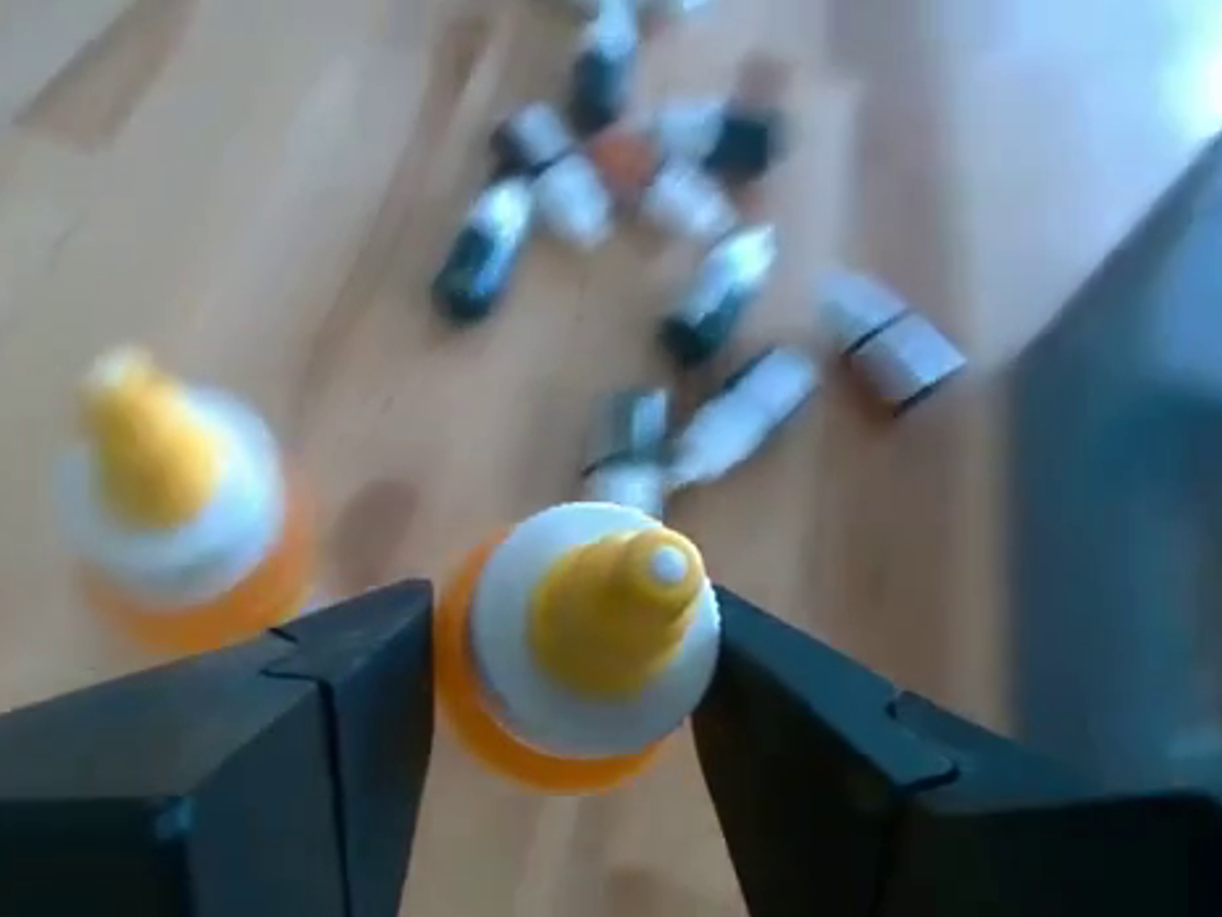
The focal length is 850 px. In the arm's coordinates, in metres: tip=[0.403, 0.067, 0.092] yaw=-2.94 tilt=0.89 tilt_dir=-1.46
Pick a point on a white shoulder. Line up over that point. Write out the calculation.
White shoulder: pixel (532, 676)
Where the gripper would land: (570, 615)
Gap right in the picture ~ -0.008 m
Gap up in the picture ~ -0.013 m
Picture right, in the arm's axes = (cos(yaw), sin(yaw)) = (cos(-2.94), sin(-2.94)) = (-0.980, -0.200)
Picture up, in the arm's axes = (-sin(yaw), cos(yaw)) = (0.200, -0.980)
Move = gap right * picture right + gap up * picture up = -0.008 * (-0.980, -0.200) + (-0.013) * (0.200, -0.980) = (0.005, 0.014) m
New position = tip + move = (0.403, 0.067) + (0.005, 0.014) = (0.408, 0.081) m
Distance to move = sqrt(0.005**2 + 0.014**2) = 0.015 m
Lined up to begin with (within 0.02 m)? 0.015 < 0.02, so yes
